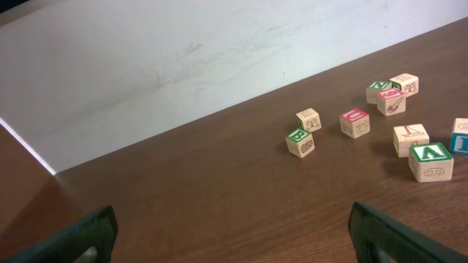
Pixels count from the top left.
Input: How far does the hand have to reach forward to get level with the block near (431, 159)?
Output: 14.1 centimetres
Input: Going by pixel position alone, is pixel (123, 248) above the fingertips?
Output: no
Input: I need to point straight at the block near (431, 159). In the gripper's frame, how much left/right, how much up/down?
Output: right 21.0 centimetres and down 6.4 centimetres
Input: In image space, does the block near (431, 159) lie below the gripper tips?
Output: no
